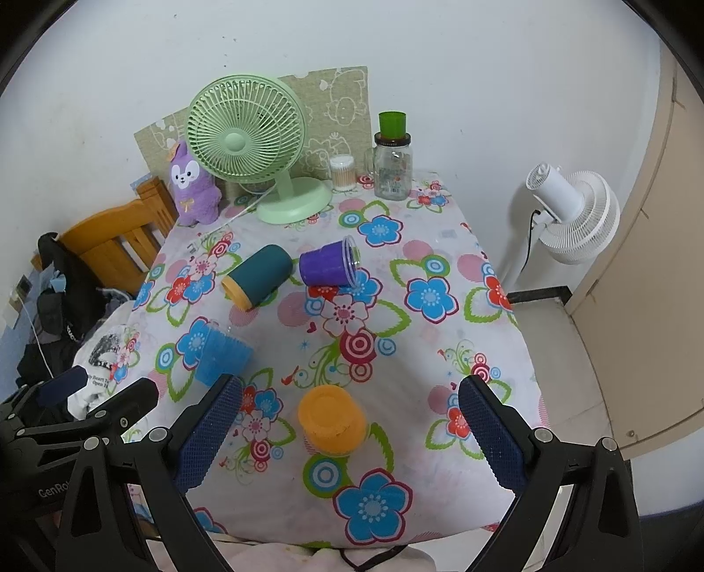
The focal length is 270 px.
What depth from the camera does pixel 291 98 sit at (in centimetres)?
32.2

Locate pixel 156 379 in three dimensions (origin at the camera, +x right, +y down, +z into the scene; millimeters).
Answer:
(-322, 131, 354)

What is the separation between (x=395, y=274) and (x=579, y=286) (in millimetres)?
1221

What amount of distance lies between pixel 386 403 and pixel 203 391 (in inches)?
10.29

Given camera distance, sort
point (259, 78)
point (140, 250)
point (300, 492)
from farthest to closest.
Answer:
point (140, 250), point (259, 78), point (300, 492)

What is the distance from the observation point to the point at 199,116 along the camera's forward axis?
310 mm

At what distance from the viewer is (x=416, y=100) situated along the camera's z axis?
490 mm

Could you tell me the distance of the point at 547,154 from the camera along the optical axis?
0.568 meters

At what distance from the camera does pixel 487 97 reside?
462mm

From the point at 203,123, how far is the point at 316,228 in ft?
0.984

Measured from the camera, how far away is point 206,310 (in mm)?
429

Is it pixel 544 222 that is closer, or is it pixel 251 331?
pixel 251 331

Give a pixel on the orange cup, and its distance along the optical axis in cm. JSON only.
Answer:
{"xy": [332, 419], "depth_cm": 23.2}

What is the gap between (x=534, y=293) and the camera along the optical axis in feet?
3.825

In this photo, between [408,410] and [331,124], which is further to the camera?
[331,124]

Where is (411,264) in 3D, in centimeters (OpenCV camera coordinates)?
(10.2, -6.0, 44.1)

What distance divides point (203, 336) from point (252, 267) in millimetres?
142

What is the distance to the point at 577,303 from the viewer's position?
3.375ft
